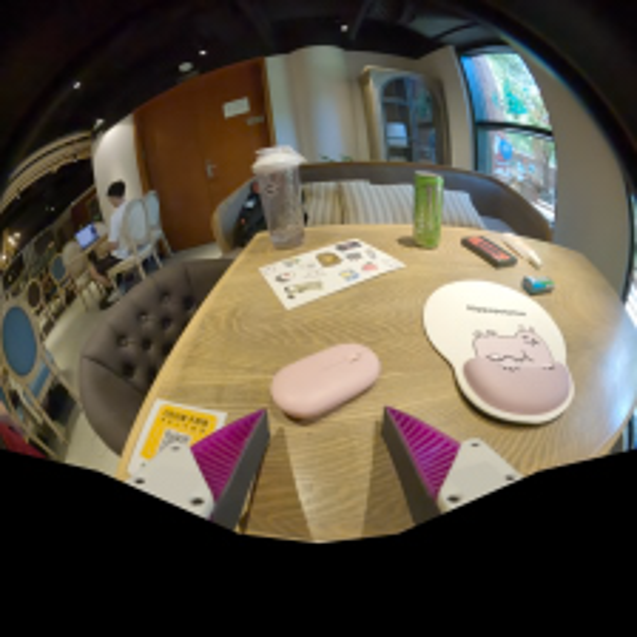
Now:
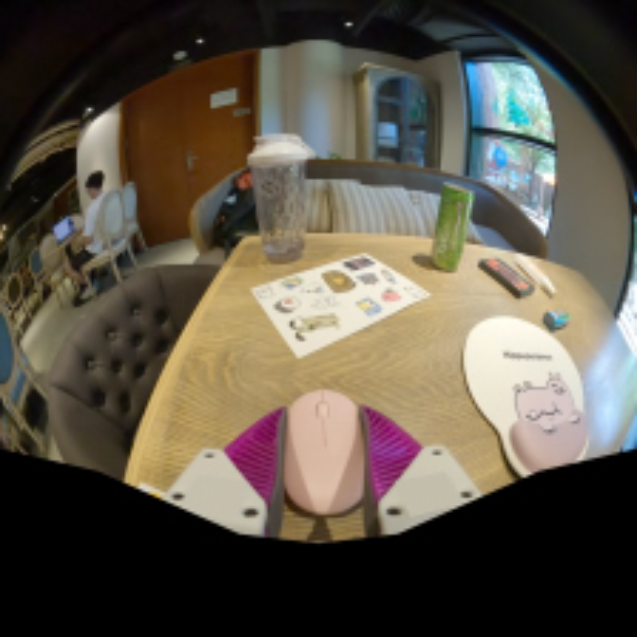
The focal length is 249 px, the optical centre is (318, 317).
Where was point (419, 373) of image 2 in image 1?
[381, 318]
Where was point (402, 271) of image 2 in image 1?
[385, 250]
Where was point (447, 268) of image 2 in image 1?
[428, 246]
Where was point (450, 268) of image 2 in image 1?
[430, 246]
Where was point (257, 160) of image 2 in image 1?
[260, 169]
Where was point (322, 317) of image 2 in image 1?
[310, 283]
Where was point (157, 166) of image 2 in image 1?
[177, 175]
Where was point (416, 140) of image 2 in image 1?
[427, 139]
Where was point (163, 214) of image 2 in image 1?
[186, 221]
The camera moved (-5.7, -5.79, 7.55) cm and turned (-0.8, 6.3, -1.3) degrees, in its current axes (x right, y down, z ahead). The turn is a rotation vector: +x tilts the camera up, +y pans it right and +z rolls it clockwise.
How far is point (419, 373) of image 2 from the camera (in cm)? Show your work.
In image 1: (381, 318)
Lens distortion: too large to triangulate
Estimated depth ≈ 23.1 cm
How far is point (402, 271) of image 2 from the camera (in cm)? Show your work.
In image 1: (385, 250)
Lens distortion: small
Without the rotation = (385, 250) rotated by (0.8, -6.3, 1.3) degrees = (358, 249)
Disparity in x = 358 − 402 = -44 px
Pixels from centre = 358 − 318 = 40 px
Depth = (focal length × move right − pixels from centre × move ahead) ÷ disparity = (249 × (-5.7) − 40 × 7.55) ÷ (-44) = (-1419.3 − 302) ÷ (-44) = -1721.3 ÷ (-44) = 39.1 cm
